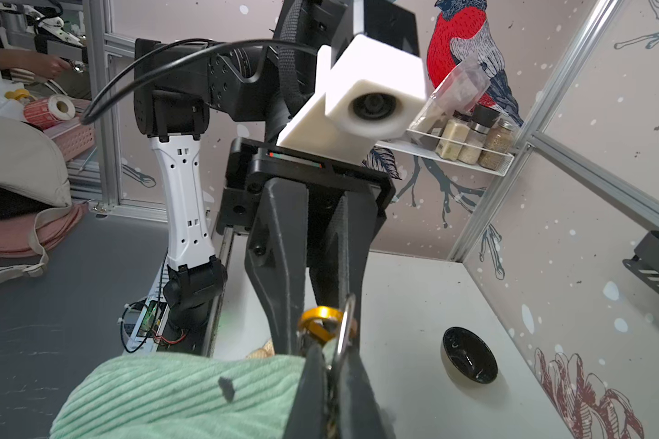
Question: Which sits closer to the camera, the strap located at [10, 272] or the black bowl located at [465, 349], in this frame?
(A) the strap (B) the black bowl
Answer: A

